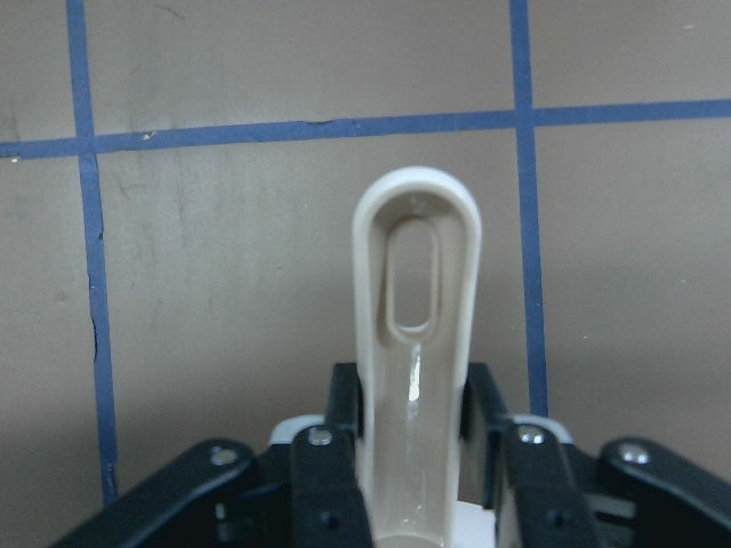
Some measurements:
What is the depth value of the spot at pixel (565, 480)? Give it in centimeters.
9.0 centimeters

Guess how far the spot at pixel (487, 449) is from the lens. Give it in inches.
4.7 inches

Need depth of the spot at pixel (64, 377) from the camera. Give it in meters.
0.281 meters

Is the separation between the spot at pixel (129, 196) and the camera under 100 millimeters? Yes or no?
no

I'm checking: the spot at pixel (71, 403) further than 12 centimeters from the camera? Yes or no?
yes

